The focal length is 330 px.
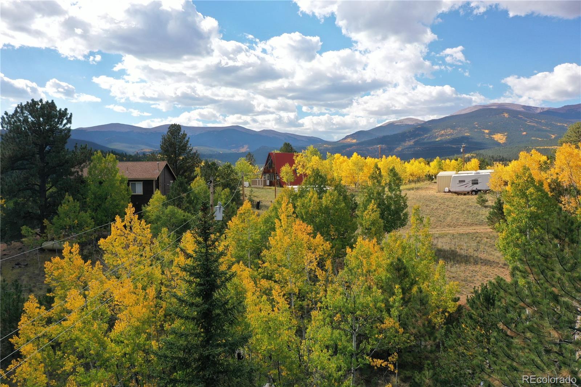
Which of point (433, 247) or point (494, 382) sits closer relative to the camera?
point (494, 382)

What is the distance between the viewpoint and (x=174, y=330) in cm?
1131

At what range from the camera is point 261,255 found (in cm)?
2666

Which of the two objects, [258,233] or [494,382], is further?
[258,233]

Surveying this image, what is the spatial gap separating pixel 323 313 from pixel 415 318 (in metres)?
5.76

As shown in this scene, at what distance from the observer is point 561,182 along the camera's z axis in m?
39.8

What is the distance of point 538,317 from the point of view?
10.5 metres

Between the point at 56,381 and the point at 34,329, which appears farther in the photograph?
the point at 56,381

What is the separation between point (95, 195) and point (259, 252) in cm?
1835

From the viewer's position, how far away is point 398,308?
20.1m

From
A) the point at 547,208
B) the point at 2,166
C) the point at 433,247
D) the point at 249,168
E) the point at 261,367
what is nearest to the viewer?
the point at 261,367

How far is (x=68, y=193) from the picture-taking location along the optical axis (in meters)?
31.5

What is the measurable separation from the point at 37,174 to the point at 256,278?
24.2 m

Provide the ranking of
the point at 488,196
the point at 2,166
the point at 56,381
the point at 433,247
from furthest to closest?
the point at 488,196 → the point at 433,247 → the point at 2,166 → the point at 56,381

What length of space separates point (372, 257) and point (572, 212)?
22.2 metres

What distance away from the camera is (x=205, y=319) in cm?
1188

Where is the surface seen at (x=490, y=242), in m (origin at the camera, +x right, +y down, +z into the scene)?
(26.14, 6.43, 42.94)

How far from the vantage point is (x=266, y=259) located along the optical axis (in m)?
25.7

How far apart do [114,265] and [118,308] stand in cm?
292

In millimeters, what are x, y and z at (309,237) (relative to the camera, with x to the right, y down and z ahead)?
(1469, 3495, 25797)

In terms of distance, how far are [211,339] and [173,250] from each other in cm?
1411

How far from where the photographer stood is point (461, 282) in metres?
33.0

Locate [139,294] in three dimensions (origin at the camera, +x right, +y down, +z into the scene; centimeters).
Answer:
(-794, 529, 1723)
